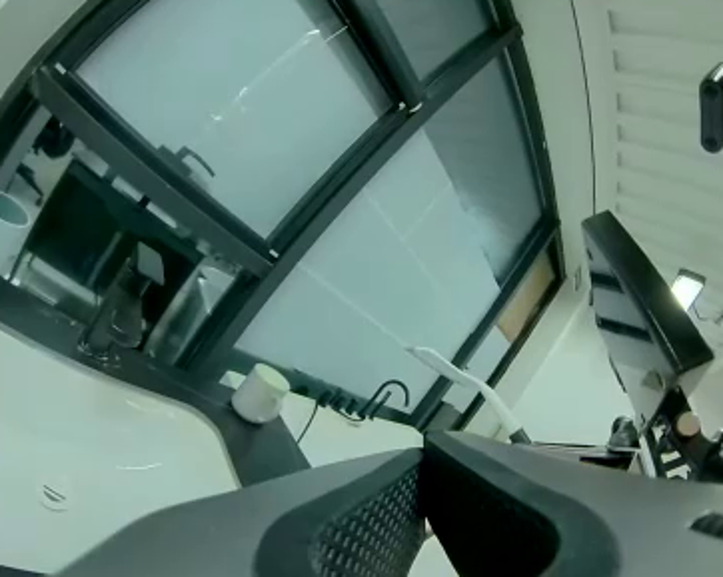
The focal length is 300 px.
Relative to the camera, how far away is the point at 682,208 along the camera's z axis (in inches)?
51.46

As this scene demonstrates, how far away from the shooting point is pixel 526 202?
6.328 ft

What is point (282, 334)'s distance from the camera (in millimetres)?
1261

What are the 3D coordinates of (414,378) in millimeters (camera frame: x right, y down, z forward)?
(341, 603, 1938)

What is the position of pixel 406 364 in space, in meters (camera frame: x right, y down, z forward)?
(0.271, 0.474, 1.823)

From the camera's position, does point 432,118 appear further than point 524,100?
No

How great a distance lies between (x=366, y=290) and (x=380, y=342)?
0.35 metres

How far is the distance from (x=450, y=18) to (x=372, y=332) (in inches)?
61.58

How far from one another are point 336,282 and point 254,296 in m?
0.38

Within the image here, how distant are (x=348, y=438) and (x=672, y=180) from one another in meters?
2.49

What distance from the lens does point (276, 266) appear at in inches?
40.23

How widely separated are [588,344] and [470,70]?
10.013ft

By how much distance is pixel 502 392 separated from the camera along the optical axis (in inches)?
102.24

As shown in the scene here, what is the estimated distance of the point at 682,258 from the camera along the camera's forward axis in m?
1.57

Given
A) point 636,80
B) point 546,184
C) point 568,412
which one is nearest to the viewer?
point 636,80

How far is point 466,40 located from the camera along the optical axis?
1.14 meters

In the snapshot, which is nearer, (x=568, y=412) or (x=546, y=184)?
(x=546, y=184)

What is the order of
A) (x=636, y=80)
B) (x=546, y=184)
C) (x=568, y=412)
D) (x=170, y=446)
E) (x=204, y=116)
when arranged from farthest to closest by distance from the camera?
(x=568, y=412) → (x=546, y=184) → (x=636, y=80) → (x=204, y=116) → (x=170, y=446)

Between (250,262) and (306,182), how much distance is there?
0.33 meters

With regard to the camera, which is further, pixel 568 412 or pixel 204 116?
pixel 568 412

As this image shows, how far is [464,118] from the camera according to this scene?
4.277ft

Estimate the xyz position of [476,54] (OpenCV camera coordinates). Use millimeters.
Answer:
(473, -1060, 1076)

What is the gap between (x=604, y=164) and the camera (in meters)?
1.47
